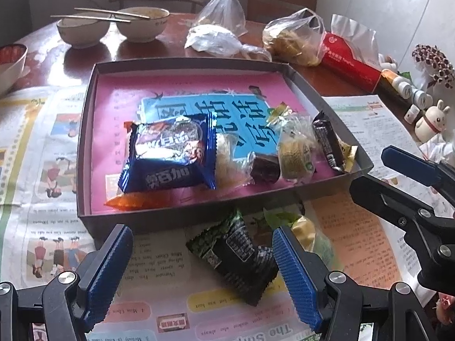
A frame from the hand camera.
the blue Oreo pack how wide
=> 6.5 cm.
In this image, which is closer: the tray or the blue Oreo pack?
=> The blue Oreo pack.
